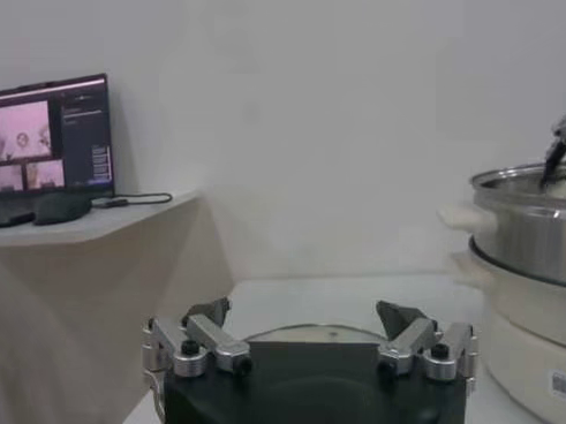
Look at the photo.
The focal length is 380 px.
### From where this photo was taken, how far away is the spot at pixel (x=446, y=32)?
~25.7 inches

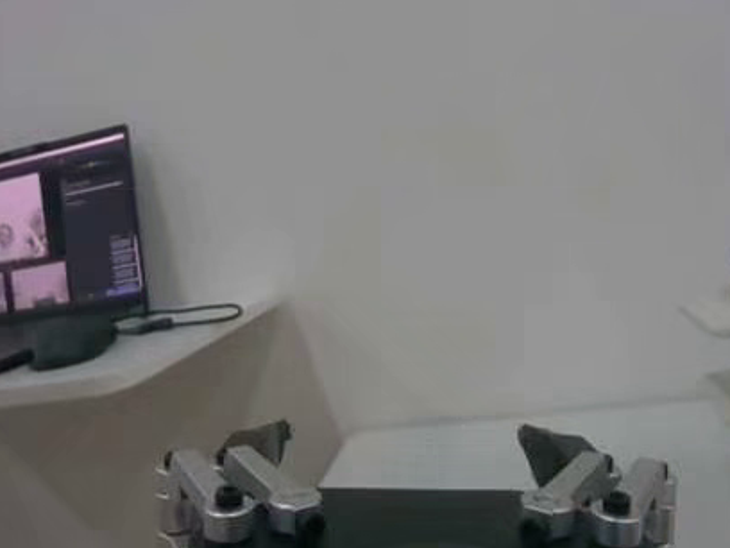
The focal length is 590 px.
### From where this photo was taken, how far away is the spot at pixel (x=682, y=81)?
~25.2 inches

